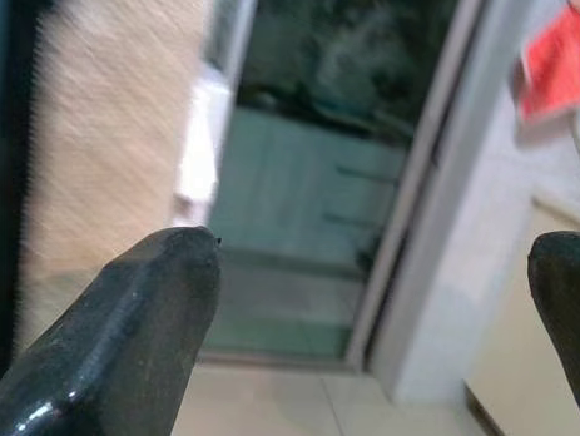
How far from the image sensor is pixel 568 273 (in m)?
0.083

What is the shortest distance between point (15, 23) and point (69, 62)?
0.012 m

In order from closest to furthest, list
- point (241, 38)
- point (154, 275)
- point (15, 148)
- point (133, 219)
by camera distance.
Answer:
point (154, 275) → point (15, 148) → point (133, 219) → point (241, 38)

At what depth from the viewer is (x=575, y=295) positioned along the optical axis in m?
0.081

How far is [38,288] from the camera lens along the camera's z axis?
0.128 meters

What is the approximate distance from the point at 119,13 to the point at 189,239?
6.3 cm

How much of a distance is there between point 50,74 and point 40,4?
0.014 m

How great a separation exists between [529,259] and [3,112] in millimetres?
113

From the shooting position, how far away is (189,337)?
0.286 ft

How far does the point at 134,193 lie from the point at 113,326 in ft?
0.272

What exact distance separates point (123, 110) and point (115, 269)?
0.214ft

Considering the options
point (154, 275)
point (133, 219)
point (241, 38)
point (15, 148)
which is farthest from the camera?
point (241, 38)

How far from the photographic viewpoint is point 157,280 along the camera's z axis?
7.4 cm

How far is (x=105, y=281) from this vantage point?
0.074 m

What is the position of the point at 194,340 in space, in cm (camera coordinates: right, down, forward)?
(-1.6, 2.1, 9.1)

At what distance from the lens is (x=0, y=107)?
112 mm

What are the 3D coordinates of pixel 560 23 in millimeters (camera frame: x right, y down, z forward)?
(588, -424, 1041)

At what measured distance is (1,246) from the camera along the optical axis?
0.121 metres

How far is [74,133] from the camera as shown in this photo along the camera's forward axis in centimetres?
12.0

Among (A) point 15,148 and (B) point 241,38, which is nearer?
(A) point 15,148

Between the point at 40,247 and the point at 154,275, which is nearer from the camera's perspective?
the point at 154,275

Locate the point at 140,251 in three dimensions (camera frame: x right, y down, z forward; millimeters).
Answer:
(-23, 5, 83)

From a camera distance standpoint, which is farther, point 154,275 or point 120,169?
point 120,169
